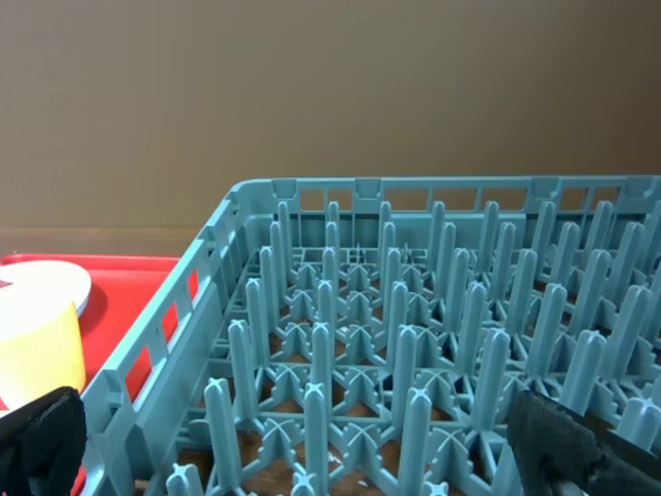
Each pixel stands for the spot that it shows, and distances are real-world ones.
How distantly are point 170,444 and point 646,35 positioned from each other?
2.102ft

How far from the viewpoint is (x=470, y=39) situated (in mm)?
534

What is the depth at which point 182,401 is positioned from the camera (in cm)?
30.9

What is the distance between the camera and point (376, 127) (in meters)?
0.581

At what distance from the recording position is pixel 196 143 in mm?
594

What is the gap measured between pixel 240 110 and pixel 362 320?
1.072 ft

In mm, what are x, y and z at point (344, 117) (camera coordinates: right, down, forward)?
(18, -167, 576)

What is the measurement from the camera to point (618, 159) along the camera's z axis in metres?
0.591

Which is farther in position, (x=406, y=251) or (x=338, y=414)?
(x=406, y=251)

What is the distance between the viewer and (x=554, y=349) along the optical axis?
361 millimetres

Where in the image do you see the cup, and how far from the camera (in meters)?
(33, 350), 0.289 meters

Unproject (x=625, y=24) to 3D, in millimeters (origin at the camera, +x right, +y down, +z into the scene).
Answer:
(332, -253, 525)

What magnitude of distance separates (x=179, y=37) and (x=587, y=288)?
523 millimetres

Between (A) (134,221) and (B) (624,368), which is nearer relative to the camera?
(B) (624,368)

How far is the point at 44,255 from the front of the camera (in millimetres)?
532

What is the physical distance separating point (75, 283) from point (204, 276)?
0.188 meters

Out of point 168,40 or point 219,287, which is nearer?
point 219,287

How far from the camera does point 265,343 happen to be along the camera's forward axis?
34.7 cm
